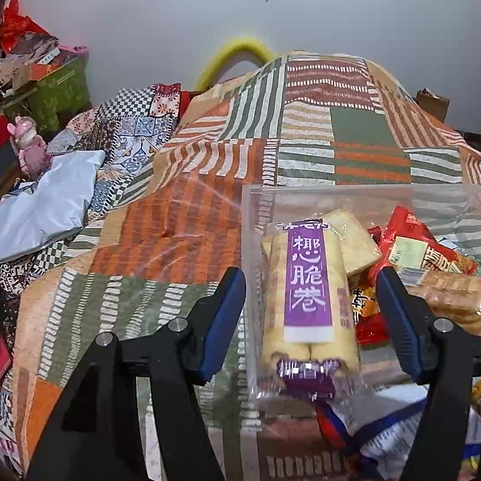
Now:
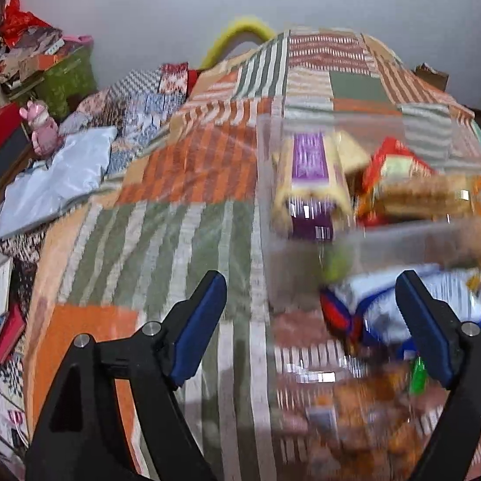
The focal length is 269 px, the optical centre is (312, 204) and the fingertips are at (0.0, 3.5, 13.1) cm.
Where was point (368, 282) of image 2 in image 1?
[369, 408]
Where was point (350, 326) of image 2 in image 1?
[347, 448]
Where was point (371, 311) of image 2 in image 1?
[371, 445]
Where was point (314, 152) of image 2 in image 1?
[313, 261]
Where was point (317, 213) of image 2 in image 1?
[316, 374]
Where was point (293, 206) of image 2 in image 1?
[286, 368]
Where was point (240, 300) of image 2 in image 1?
[228, 407]
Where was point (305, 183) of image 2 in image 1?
[301, 330]
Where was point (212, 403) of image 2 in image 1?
out of view
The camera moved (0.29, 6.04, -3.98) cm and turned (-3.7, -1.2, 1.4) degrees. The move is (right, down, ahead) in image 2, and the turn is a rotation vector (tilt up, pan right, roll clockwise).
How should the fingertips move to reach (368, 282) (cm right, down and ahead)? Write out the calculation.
Match in image 1: (369, 408)
Lens distortion: too large to triangulate
Depth ≈ 17.3 cm
Right of the camera ≈ 3.8 cm
Down from the camera ≈ 5.2 cm
From the fingertips = (right, down, depth) - fingertips = (3.8, 5.2, 17.3) - (0.0, 3.5, 13.1) = (3.8, 1.7, 4.2) cm
Between the fingers? no
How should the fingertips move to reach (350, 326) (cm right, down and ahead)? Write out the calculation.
Match in image 1: (347, 448)
Lens distortion: too large to triangulate
Depth ≈ 15.8 cm
Right of the camera ≈ 2.4 cm
Down from the camera ≈ 7.8 cm
From the fingertips = (right, down, depth) - fingertips = (2.4, 7.8, 15.8) - (0.0, 3.5, 13.1) = (2.4, 4.3, 2.7) cm
Between the fingers? no
